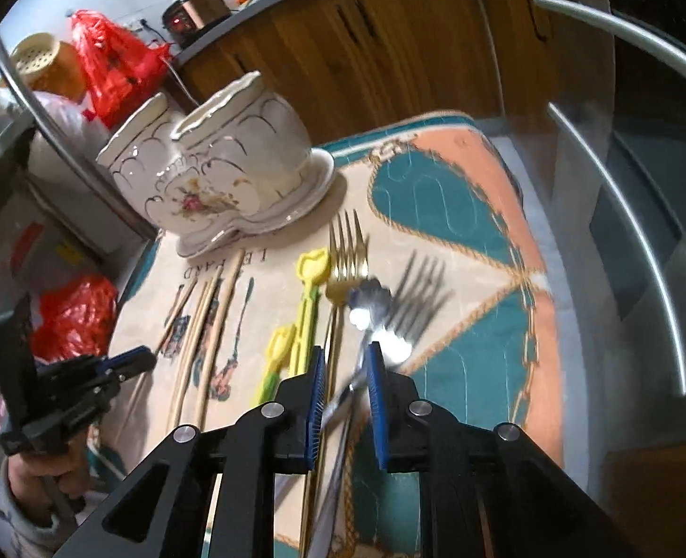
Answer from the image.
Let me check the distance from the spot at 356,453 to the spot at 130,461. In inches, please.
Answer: Straight line: 8.4 in.
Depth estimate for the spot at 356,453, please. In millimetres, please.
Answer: 121 mm.
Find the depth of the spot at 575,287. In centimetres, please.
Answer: It's about 51.0 cm away.
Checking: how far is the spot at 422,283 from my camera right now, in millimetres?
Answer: 156 mm, roughly.
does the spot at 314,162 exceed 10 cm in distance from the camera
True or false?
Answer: True
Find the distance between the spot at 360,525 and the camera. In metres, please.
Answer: Maybe 0.099 m.
